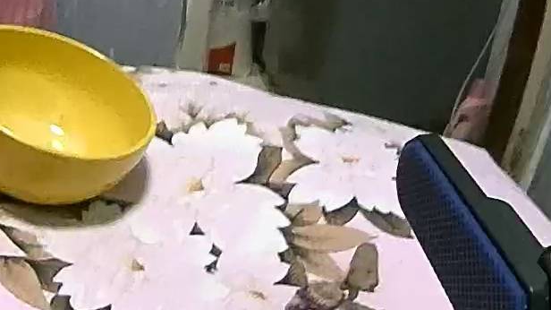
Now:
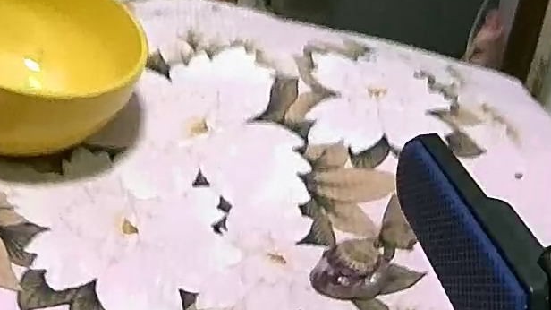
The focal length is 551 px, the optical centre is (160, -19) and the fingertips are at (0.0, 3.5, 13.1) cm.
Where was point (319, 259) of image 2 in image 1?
[292, 296]
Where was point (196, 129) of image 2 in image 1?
[193, 188]
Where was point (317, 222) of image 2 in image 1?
[293, 267]
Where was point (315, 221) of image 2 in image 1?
[291, 266]
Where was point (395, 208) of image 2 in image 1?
[360, 255]
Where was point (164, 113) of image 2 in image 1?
[166, 173]
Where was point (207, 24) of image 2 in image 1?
[206, 98]
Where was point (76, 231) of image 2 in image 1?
[94, 267]
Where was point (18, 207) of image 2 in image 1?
[46, 246]
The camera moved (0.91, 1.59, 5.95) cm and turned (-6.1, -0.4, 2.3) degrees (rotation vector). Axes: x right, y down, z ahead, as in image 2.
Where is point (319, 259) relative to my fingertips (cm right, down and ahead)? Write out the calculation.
Same point in image 1: (292, 296)
Lens distortion: too large to triangulate
Estimated depth ≈ 23.1 cm
Right of the camera ≈ 7.6 cm
Down from the camera ≈ 13.3 cm
From the fingertips = (right, down, depth) - fingertips = (7.6, 13.3, 23.1) - (0.0, 3.5, 13.1) = (7.6, 9.8, 10.0) cm
Would closing now pinch that exact spot? no
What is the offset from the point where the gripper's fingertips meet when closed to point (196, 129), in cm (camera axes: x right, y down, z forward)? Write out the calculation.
Same point in image 1: (193, 188)
Lens distortion: small
With the camera's turn undone = (193, 188) rotated by (6.1, 0.4, -2.3) degrees = (203, 122)
Parallax in x = 203 - 196 = 7 px, too small to triangulate
Estimated depth ≈ 30.9 cm
Right of the camera ≈ 2.1 cm
Down from the camera ≈ 8.5 cm
From the fingertips = (right, down, depth) - fingertips = (2.1, 8.5, 30.9) - (0.0, 3.5, 13.1) = (2.1, 5.0, 17.8) cm
Would closing now pinch that exact spot? no
